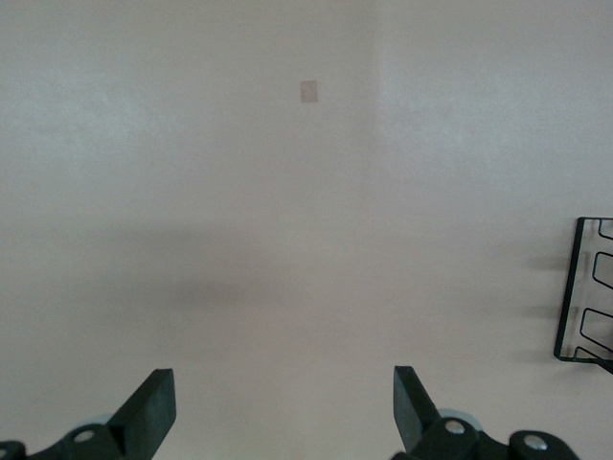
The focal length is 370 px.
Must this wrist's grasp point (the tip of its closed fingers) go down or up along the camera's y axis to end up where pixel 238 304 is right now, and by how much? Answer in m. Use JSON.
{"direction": "down", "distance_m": 0.047}

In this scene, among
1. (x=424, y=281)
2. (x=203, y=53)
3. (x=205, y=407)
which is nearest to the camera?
(x=203, y=53)

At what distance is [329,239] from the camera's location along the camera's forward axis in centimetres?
55.8

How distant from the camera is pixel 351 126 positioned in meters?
0.53

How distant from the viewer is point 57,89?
530 mm

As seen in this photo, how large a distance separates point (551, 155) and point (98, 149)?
660 mm

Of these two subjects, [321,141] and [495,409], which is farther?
[495,409]

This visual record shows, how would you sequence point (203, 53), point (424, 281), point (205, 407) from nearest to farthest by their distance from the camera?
point (203, 53), point (424, 281), point (205, 407)

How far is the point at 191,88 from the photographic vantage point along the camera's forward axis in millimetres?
526

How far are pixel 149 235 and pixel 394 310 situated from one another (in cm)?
39.2

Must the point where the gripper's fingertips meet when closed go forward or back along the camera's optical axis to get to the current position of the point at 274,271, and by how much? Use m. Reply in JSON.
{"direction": "forward", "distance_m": 0.405}

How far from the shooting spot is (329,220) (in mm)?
554

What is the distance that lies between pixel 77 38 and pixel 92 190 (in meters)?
0.21

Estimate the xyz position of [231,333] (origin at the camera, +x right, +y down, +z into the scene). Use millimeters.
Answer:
(-124, 158, 588)

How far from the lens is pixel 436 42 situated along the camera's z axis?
507 mm

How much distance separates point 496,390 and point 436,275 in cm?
22.1

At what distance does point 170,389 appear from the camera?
14.8 cm

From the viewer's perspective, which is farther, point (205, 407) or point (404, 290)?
point (205, 407)

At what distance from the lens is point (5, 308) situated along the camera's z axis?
23.22 inches

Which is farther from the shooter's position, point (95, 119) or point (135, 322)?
point (135, 322)

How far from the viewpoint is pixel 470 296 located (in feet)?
1.87

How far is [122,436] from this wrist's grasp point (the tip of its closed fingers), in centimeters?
7.0

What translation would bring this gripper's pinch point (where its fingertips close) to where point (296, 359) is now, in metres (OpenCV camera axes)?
(-0.011, 0.139, 0.428)

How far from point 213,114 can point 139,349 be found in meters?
0.39

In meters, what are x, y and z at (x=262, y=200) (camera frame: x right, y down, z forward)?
(-0.069, -0.049, 0.551)

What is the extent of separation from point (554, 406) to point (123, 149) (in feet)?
2.58

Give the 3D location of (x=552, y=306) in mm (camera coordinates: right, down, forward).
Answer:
(375, 111, 569)
